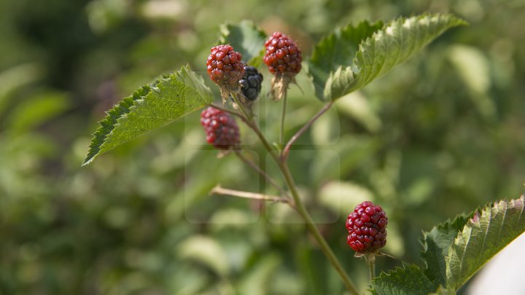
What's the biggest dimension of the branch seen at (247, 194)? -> 3.2 cm.
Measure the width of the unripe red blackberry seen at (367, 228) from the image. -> 1.4 cm.
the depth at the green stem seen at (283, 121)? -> 31.9 cm.
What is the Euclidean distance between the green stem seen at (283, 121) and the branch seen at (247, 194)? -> 3.5 cm.
